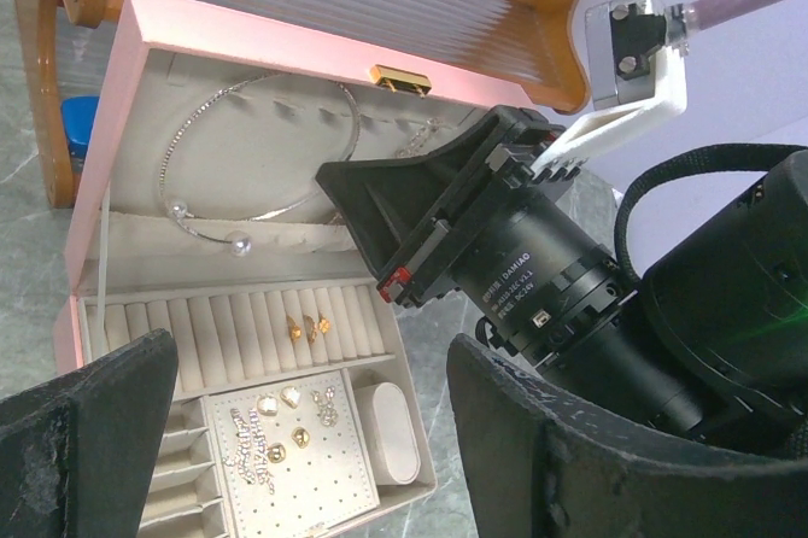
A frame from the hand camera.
(1) If a horizontal line swept up the image from its bottom edge, which would it touch first, the lid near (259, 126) or the pearl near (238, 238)?
(A) the lid
(B) the pearl
Solution: (B) the pearl
(2) Suppose the image is mirrored so that its left and right trade places. Is the pearl then on the left or right side?
(A) right
(B) left
Solution: (A) right
(3) If a tool sits on the right side of the pearl in the camera's view and pushes it sideways, will the pearl move away from the gripper?
(A) no
(B) yes
Solution: (B) yes
